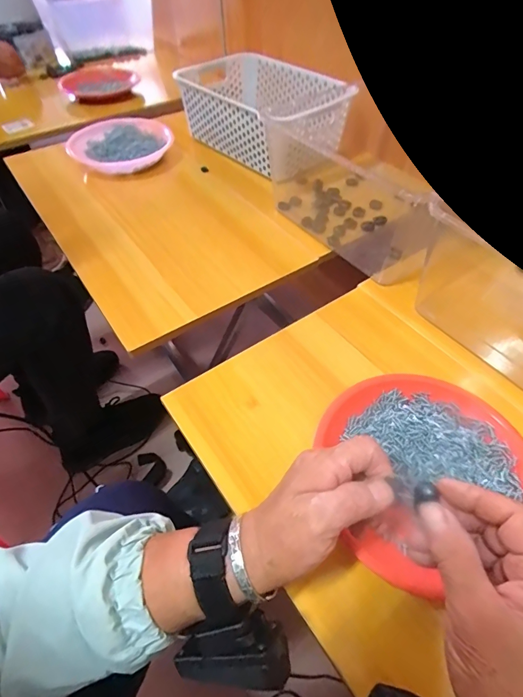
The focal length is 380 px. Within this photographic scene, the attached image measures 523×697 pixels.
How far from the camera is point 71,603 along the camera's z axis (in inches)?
9.62

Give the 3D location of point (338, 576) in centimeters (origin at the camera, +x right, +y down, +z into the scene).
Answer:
(6.2, 18.5, 31.2)

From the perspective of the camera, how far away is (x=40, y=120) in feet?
3.432

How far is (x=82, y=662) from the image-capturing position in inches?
9.44

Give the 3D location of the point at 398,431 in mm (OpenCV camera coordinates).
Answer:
(132, 79, 368)

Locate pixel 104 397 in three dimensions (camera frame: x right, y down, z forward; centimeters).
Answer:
(-39.9, 12.4, 97.5)

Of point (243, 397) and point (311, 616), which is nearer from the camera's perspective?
point (311, 616)

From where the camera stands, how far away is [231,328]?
2.721 feet

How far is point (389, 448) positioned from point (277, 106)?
0.774 meters

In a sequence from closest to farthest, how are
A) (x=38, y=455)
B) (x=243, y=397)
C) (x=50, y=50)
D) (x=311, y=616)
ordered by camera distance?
(x=311, y=616) → (x=243, y=397) → (x=38, y=455) → (x=50, y=50)

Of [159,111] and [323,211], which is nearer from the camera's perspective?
[323,211]

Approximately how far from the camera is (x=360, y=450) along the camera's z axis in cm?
25.6

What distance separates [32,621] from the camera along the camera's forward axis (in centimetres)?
24.1

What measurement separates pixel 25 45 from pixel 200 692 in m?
1.592

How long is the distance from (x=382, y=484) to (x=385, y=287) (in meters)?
0.323

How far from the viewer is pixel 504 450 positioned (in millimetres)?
352

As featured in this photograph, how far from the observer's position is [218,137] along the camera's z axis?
28.22 inches

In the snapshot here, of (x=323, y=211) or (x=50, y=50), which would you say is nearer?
(x=323, y=211)

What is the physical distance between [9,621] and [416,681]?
0.276 meters

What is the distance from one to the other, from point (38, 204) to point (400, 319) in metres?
0.794

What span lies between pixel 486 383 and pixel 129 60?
1.354m

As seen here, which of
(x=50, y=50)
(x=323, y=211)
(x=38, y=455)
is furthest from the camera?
(x=50, y=50)

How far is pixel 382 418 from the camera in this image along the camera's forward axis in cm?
37.6
